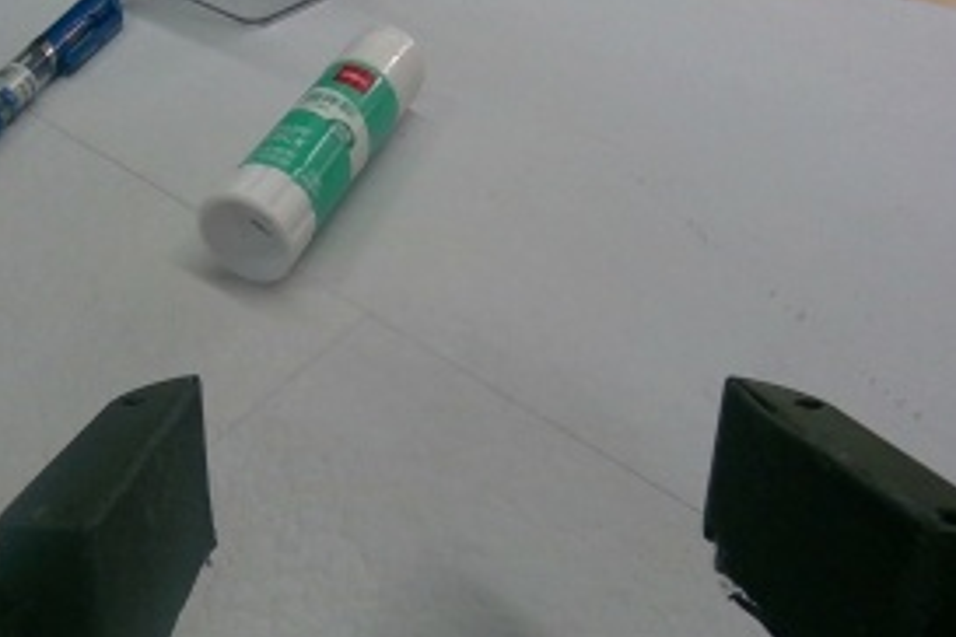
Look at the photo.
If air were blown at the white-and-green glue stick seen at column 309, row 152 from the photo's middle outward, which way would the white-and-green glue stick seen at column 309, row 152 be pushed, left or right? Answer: left
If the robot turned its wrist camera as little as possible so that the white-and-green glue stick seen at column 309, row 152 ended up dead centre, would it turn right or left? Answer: left
